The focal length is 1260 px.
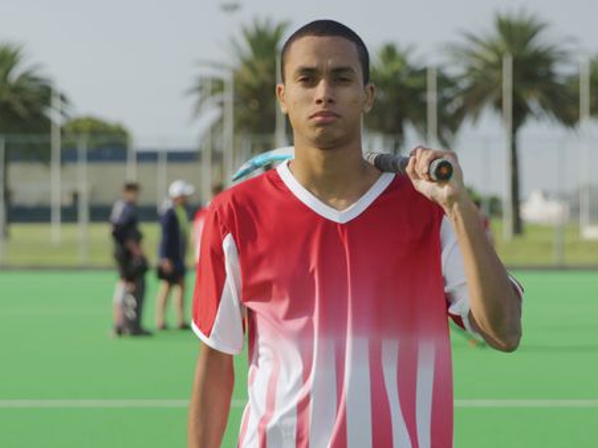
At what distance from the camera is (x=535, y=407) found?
927 cm

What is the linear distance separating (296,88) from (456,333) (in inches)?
506

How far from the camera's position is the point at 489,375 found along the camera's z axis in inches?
437

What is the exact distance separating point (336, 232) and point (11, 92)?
53.0 metres

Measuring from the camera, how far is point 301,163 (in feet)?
9.55

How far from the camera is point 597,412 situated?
901 centimetres

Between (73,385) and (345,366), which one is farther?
(73,385)

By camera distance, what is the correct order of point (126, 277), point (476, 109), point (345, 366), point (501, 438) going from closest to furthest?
point (345, 366)
point (501, 438)
point (126, 277)
point (476, 109)

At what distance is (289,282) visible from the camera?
2848 mm

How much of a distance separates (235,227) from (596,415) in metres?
6.56

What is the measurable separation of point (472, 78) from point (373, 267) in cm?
4695

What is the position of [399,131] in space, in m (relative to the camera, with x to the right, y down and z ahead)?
(4.22, -3.86, 52.67)

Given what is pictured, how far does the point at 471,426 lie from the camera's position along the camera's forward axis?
841cm

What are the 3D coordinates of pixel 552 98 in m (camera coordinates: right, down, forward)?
(9.66, -4.78, 47.85)

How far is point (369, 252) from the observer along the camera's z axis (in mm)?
2820

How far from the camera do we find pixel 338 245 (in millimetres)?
2837

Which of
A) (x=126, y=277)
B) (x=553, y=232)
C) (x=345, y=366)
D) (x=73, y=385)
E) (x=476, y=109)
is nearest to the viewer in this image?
(x=345, y=366)

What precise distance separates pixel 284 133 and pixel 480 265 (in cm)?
4130

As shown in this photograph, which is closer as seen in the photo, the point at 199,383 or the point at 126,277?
the point at 199,383

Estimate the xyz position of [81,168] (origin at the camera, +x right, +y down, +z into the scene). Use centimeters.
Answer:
(-595, -150, 3449)

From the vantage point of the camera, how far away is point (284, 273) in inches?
112

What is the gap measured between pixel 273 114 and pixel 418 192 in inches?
1881

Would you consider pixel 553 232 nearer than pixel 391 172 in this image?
No
